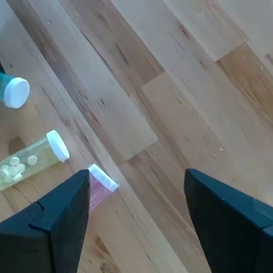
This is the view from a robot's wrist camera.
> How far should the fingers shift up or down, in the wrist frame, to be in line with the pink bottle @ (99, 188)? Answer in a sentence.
Jog 5.8 centimetres down.
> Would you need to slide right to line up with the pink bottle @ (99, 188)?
no
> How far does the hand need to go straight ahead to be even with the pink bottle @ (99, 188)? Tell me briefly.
8.3 centimetres from the fingertips.
